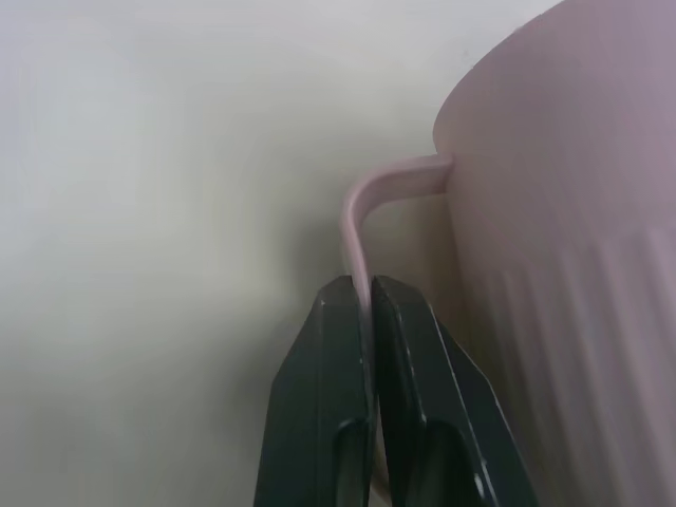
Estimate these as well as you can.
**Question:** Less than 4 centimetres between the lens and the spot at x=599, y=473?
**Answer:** No

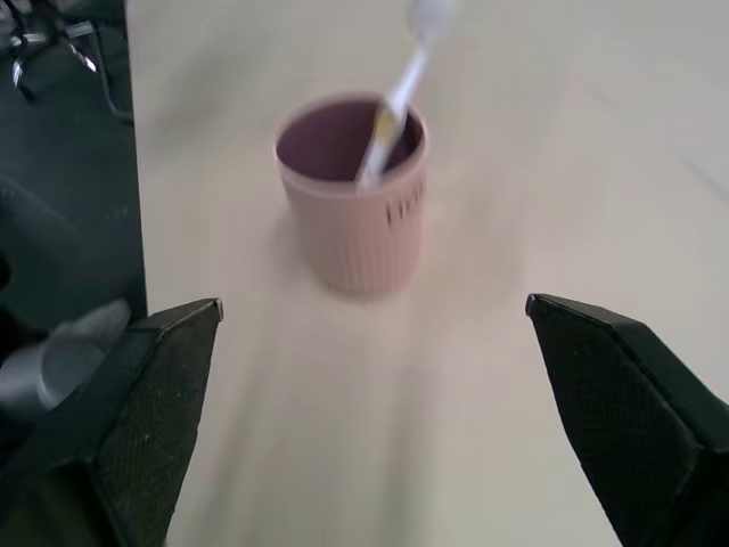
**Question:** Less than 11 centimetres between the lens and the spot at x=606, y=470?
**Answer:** Yes

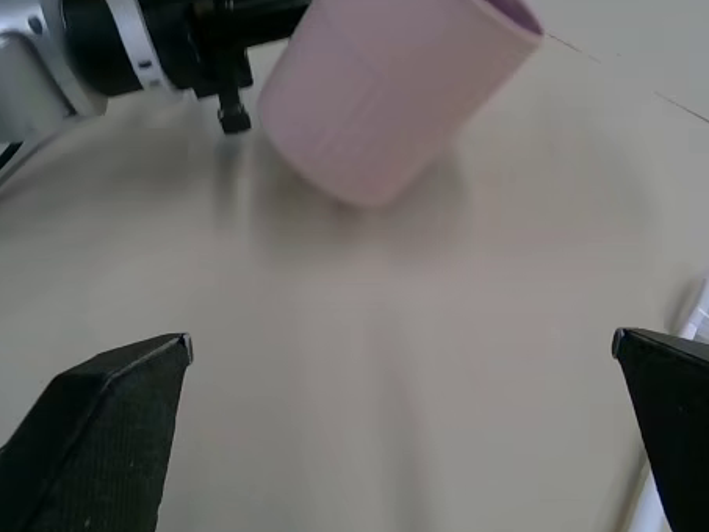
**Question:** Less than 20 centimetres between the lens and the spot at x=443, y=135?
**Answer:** No

